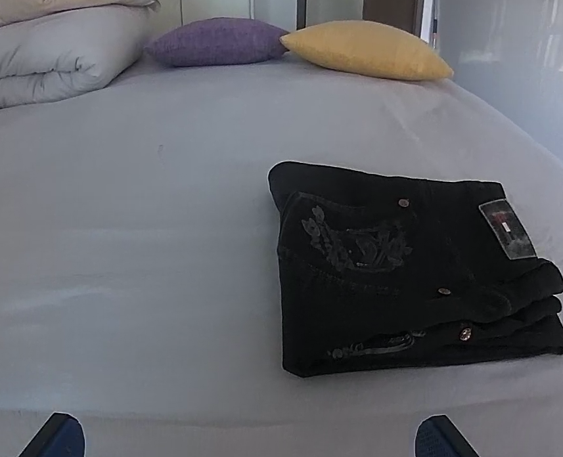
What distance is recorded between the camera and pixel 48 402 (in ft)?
0.71

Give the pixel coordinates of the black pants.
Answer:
(412, 273)

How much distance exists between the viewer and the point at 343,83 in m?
0.91

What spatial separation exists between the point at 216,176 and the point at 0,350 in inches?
12.48

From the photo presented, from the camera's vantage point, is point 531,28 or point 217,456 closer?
point 217,456

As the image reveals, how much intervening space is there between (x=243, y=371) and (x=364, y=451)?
9.5cm

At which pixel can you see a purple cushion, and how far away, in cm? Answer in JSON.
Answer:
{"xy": [219, 41], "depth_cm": 101.2}

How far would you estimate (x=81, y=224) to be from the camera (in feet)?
1.30

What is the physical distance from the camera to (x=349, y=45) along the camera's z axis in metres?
0.97

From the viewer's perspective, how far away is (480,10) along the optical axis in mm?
2146

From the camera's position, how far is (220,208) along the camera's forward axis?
0.43 metres

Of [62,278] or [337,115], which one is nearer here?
[62,278]

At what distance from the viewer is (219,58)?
1034 millimetres

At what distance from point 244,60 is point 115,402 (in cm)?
100.0

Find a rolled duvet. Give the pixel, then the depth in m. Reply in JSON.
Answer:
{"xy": [31, 50], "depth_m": 0.778}

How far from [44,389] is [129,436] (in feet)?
0.25

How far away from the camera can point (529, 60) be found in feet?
5.74

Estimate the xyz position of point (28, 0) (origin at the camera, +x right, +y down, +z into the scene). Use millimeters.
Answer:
(-578, -594, 732)

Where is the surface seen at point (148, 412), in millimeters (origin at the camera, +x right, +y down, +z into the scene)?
(-82, 111, 221)

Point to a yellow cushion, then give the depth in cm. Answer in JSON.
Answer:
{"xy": [370, 51], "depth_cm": 96.7}

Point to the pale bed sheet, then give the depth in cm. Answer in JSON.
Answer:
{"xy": [130, 273], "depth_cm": 33.2}

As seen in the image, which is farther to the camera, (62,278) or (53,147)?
(53,147)
